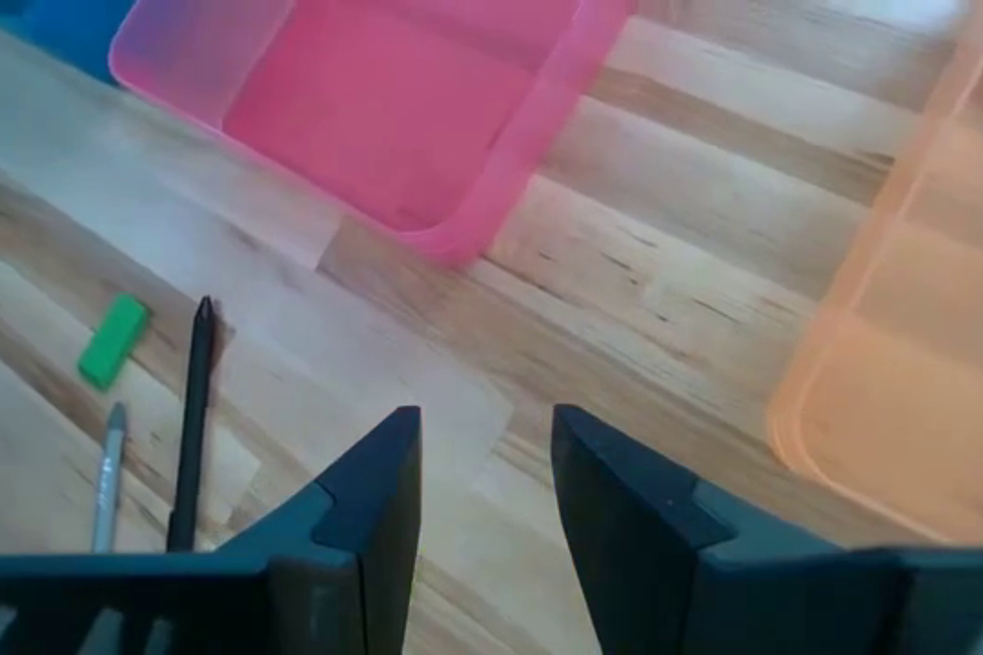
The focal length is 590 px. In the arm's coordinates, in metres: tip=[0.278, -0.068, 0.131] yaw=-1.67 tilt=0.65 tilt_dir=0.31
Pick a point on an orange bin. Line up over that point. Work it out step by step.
Orange bin: pixel (889, 408)
Spot straight below the gripper: (566, 450)
Gap right in the picture: about 0.119 m
Gap up in the picture: about 0.015 m
Picture right, in the arm's axes = (cos(yaw), sin(yaw)) = (cos(-1.67), sin(-1.67)) = (-0.099, -0.995)
Picture up, in the arm's axes = (-sin(yaw), cos(yaw)) = (0.995, -0.099)
Move = gap right * picture right + gap up * picture up = 0.119 * (-0.099, -0.995) + 0.015 * (0.995, -0.099) = (0.003, -0.120) m
Goal = tip + move = (0.278, -0.068) + (0.003, -0.120) = (0.281, -0.188) m
Length of the move = sqrt(0.003^2 + (-0.120)^2) = 0.120 m
Lined up before the move (within 0.02 m)? 0.120 >= 0.02, so no
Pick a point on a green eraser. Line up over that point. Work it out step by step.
Green eraser: pixel (124, 324)
Spot straight below the gripper: (566, 450)
Gap right in the picture: about -0.219 m
Gap up in the picture: about 0.065 m
Picture right, in the arm's axes = (cos(yaw), sin(yaw)) = (cos(-1.67), sin(-1.67)) = (-0.099, -0.995)
Picture up, in the arm's axes = (-sin(yaw), cos(yaw)) = (0.995, -0.099)
Move = gap right * picture right + gap up * picture up = -0.219 * (-0.099, -0.995) + 0.065 * (0.995, -0.099) = (0.086, 0.211) m
Goal = tip + move = (0.278, -0.068) + (0.086, 0.211) = (0.364, 0.143) m
Length of the move = sqrt(0.086^2 + 0.211^2) = 0.228 m
Lined up before the move (within 0.02 m)? 0.228 >= 0.02, so no
